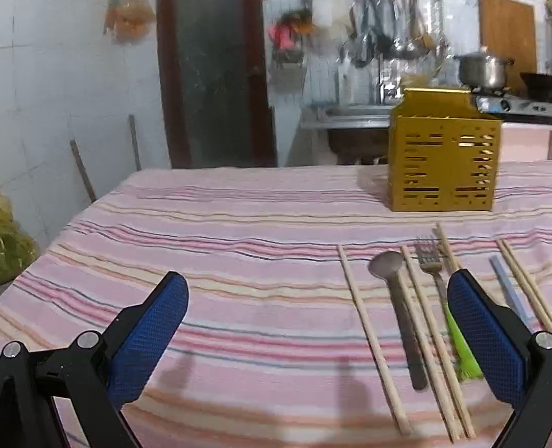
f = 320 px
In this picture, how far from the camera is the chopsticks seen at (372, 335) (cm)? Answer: 21.9 cm
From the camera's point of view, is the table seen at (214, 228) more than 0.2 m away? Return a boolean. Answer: true
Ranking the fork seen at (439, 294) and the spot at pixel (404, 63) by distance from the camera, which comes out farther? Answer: the spot at pixel (404, 63)
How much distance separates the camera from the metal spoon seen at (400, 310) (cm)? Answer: 23.9 cm
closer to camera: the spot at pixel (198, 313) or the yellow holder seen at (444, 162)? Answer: the spot at pixel (198, 313)
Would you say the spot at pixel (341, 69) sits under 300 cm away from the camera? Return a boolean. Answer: true
